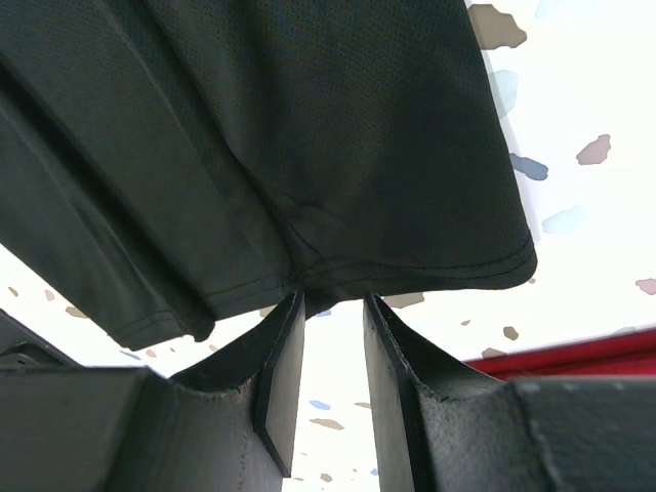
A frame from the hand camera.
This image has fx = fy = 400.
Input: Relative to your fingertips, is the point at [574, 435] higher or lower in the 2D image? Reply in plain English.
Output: The point at [574, 435] is lower in the 2D image.
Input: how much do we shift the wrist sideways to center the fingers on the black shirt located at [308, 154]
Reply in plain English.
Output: 9mm left to line up with the black shirt located at [308, 154].
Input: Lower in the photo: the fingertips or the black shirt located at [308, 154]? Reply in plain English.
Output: The fingertips are lower in the photo.
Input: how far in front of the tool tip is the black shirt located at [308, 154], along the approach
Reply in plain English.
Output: 39mm more.
